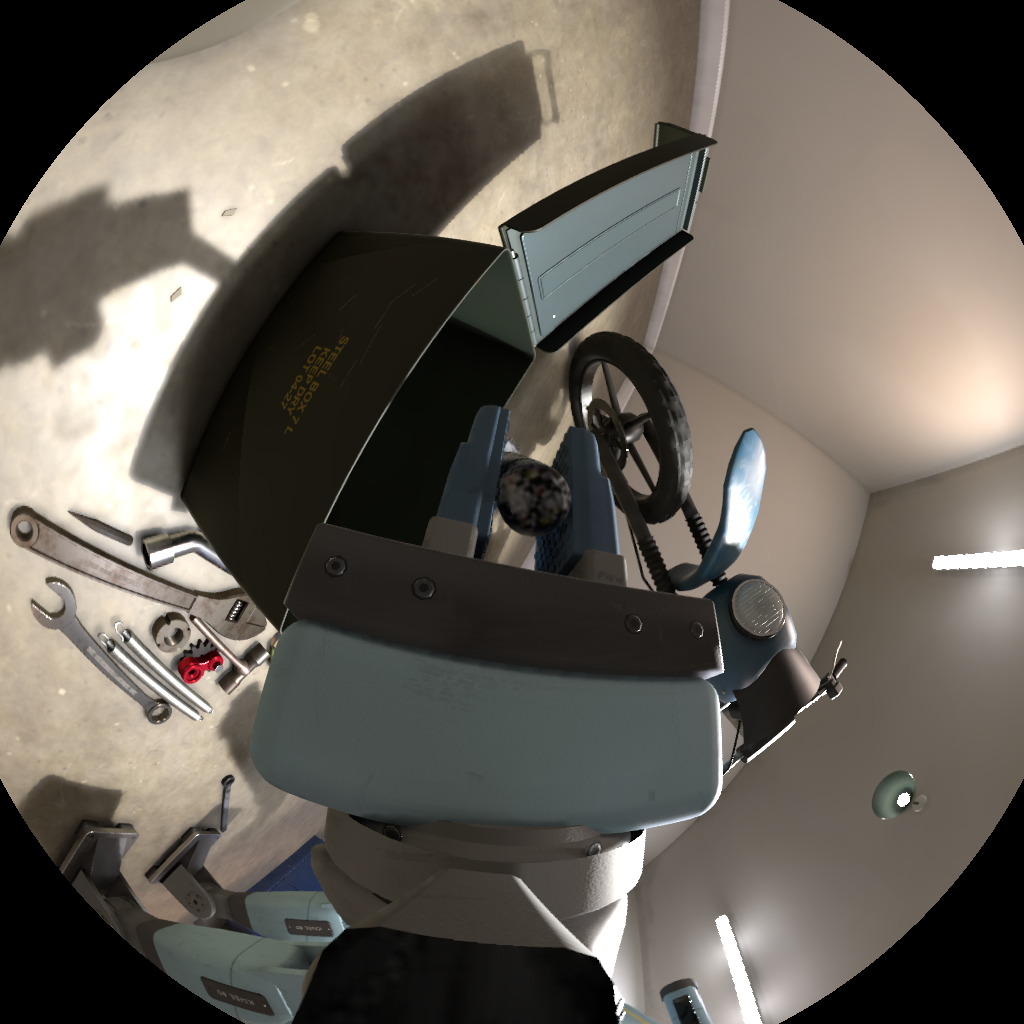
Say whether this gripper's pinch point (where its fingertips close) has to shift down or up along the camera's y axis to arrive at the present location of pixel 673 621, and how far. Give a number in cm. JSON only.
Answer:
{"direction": "down", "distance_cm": 4.6}

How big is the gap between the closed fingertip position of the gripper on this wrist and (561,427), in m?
1.310

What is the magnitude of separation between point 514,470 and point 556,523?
0.058ft

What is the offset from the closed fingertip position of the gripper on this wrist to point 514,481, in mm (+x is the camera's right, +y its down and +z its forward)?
(-5, 14, -41)

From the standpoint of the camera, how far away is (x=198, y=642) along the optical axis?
0.264m

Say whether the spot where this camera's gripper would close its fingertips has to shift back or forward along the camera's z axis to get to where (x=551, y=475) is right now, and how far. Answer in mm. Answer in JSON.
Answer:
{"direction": "back", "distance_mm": 41}

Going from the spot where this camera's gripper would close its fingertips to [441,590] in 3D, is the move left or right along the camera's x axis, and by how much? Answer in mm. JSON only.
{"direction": "left", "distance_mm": 19}

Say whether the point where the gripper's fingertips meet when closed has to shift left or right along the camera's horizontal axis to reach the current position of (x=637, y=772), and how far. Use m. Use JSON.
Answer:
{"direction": "right", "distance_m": 0.017}

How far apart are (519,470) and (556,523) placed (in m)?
0.017

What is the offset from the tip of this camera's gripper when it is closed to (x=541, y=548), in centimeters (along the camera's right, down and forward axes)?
(0.5, 3.4, -1.1)

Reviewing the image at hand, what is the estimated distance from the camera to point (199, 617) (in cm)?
25.0

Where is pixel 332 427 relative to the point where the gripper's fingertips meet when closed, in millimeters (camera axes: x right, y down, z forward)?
(-106, -26, 44)

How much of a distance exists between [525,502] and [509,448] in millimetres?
192

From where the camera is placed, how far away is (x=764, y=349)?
174.5cm

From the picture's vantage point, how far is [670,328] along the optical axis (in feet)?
7.188

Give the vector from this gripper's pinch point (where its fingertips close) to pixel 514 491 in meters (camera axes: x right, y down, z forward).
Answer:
(-0.005, 0.016, -0.042)

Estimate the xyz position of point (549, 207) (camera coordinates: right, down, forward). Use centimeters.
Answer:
(2.5, -19.9, 16.5)

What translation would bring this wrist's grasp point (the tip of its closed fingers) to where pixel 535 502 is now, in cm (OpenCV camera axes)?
(0.1, 1.9, -4.1)

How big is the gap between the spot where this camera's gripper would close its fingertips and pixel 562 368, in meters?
0.967

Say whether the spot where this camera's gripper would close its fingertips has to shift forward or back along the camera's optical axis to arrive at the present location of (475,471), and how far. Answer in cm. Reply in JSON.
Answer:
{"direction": "back", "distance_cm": 3.8}
